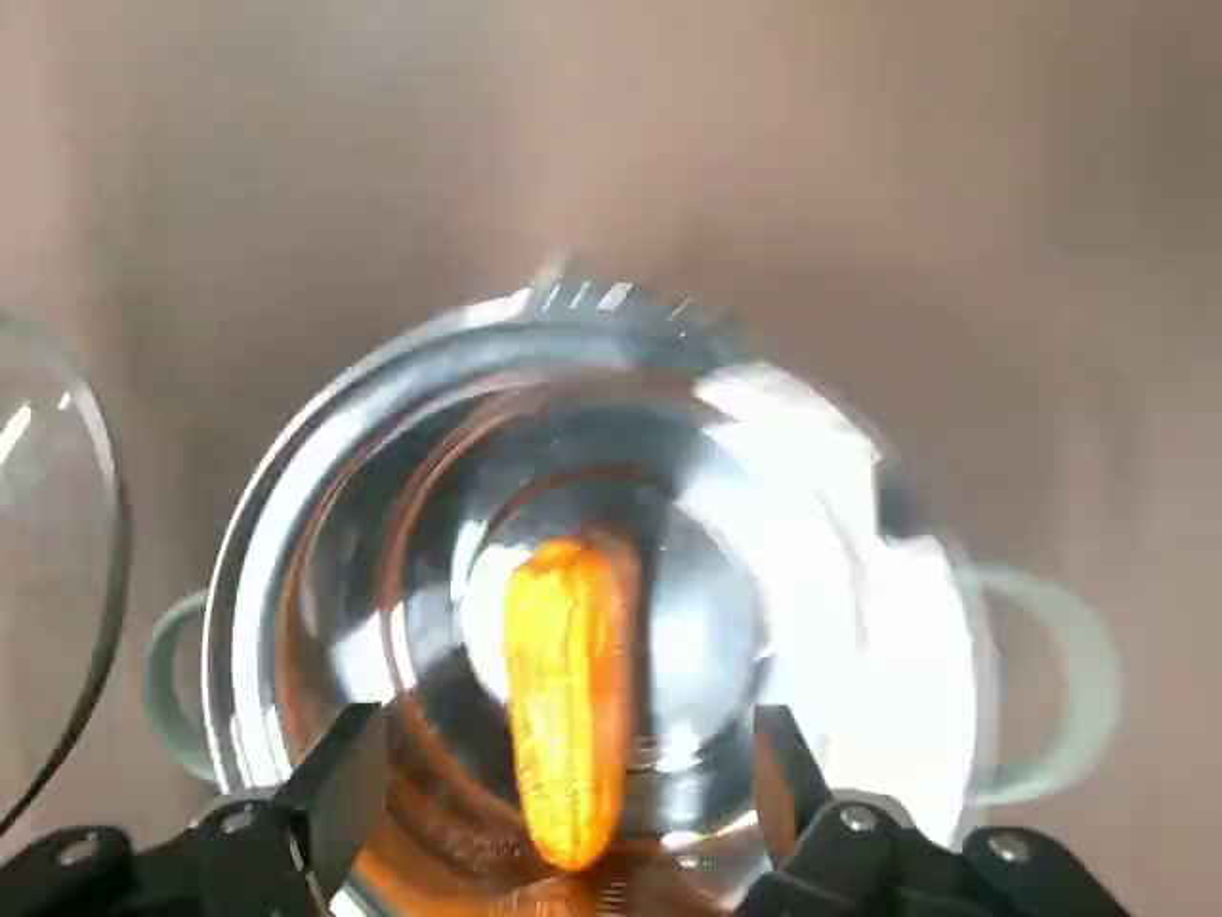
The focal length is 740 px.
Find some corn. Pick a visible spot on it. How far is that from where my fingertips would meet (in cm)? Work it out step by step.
Where the fingertips would meet: pixel (573, 721), depth ≈ 15.6 cm
Corn: pixel (566, 700), depth ≈ 27.1 cm
Forward = object depth - fingertip depth = 27.1 - 15.6 = 11.5 cm
Right of the fingertips ≈ -0.9 cm
Down from the fingertips ≈ 3.3 cm
Distance = sqrt(forward^2 + right^2 + down^2) = sqrt(11.5^2 + (-0.9)^2 + 3.3^2) = 12.0 cm
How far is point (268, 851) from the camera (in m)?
0.09
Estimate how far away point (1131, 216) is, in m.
0.31
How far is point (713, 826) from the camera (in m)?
0.31
